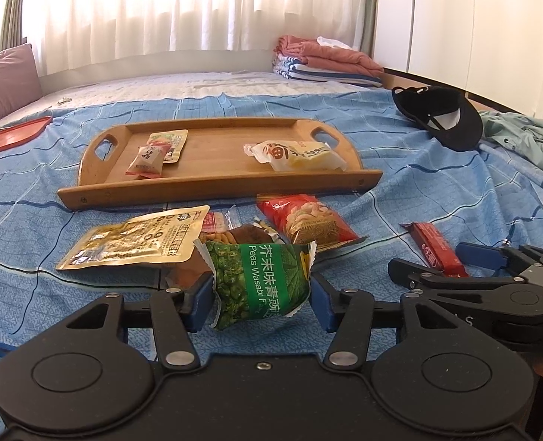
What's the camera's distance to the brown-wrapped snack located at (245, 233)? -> Maybe 185 mm.
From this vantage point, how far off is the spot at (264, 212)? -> That's 253 mm.
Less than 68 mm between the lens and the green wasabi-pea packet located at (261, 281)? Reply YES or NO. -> NO.
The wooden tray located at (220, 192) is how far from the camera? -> About 283 mm.
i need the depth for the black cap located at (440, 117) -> I'd say 692 mm.
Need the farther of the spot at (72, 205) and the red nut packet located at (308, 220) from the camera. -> The spot at (72, 205) is more distant.
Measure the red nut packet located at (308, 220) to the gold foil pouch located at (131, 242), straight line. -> ~131 mm
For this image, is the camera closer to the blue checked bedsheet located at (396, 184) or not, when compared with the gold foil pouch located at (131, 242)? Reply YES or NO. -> NO.
